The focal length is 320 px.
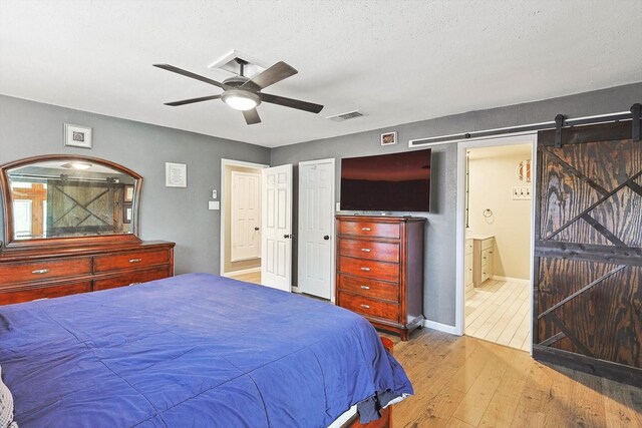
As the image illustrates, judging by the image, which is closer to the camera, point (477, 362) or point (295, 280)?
point (477, 362)

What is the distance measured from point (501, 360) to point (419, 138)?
244cm

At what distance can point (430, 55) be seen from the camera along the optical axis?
216 centimetres

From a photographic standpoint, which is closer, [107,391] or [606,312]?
[107,391]

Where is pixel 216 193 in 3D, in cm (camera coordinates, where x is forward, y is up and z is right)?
(473, 30, -155)

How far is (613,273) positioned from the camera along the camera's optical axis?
2588 millimetres

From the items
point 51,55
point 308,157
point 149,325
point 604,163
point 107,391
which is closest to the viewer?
point 107,391

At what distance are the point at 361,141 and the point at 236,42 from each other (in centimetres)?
256

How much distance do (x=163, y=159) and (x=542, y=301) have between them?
4479 mm

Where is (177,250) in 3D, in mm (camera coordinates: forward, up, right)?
(4309, -486, -1937)

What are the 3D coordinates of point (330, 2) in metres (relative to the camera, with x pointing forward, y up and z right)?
(1.63, 1.08, 0.05)

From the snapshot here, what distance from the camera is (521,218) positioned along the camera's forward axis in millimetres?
5723

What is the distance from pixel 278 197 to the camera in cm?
511

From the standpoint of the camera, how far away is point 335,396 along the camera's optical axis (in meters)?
1.41

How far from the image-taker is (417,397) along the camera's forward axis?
7.72ft

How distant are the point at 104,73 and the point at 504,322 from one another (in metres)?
4.78

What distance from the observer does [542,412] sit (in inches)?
85.4

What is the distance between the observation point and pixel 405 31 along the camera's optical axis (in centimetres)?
188

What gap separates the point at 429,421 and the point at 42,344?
2.17 metres

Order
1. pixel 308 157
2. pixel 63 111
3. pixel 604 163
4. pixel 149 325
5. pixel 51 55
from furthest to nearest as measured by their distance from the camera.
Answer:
pixel 308 157
pixel 63 111
pixel 604 163
pixel 51 55
pixel 149 325

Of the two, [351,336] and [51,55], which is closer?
[351,336]

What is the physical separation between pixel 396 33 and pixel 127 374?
213 centimetres

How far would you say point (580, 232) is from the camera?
273 centimetres
